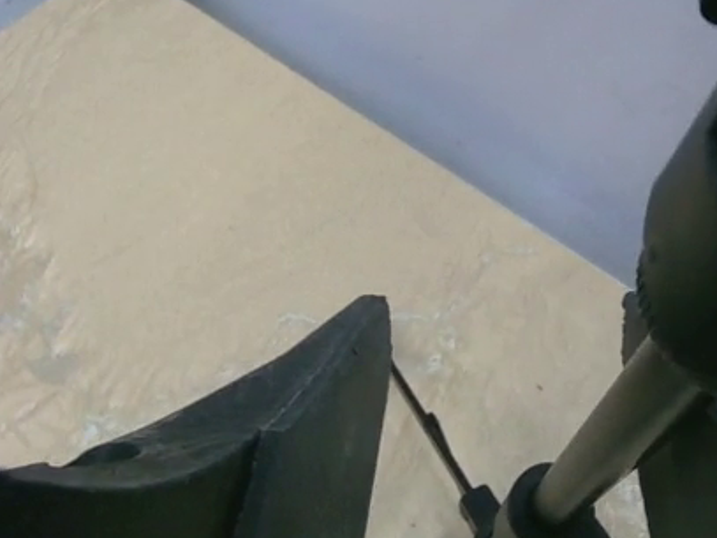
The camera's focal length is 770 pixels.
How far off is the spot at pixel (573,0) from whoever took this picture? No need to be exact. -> Maybe 0.28 meters.
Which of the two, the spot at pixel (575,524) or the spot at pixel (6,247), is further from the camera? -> The more distant is the spot at pixel (6,247).
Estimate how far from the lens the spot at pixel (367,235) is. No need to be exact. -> Roughly 0.37 meters.
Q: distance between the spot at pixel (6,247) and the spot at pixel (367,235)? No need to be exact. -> My estimate is 0.16 meters.
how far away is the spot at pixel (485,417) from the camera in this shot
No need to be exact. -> Its depth is about 0.33 meters.
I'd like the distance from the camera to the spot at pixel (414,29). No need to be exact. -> Somewhere near 0.36 meters.
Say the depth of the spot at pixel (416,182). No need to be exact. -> About 0.38 meters.
